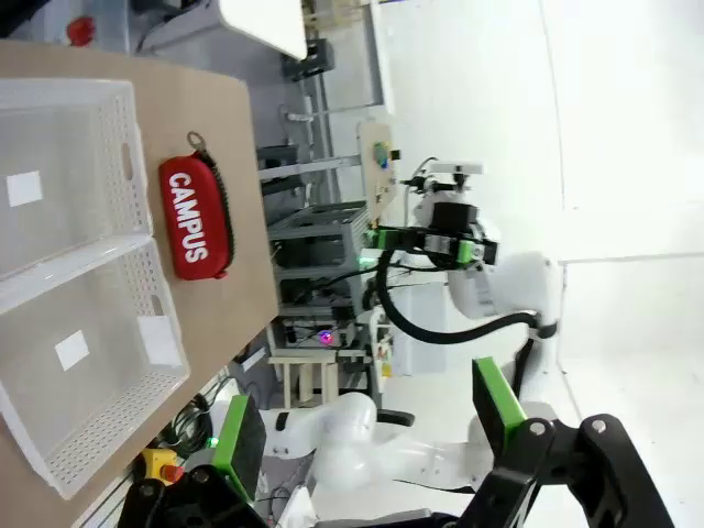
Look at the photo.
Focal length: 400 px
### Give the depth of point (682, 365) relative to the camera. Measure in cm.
Around 328.4 centimetres.

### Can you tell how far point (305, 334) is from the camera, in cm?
That's 309.1 centimetres.

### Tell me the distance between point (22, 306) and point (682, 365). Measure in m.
Straight line: 5.133 metres.

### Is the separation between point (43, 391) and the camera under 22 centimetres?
no

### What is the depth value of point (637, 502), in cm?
The depth is 6.1 centimetres.

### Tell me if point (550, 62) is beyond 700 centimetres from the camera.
no

